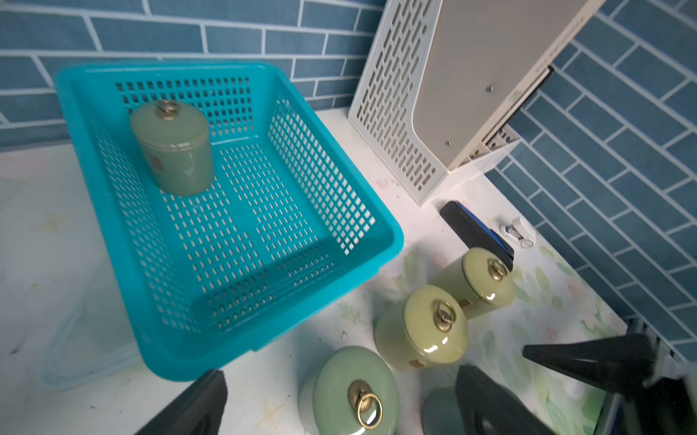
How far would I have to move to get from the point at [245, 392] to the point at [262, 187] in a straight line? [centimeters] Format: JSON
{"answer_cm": 26.8}
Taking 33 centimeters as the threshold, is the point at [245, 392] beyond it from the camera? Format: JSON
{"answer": false}
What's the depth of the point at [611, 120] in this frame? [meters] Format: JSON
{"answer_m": 0.468}
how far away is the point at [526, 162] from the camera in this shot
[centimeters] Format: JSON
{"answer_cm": 59.5}
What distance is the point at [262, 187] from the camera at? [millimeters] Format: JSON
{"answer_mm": 399}
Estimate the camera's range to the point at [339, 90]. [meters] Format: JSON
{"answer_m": 0.571}
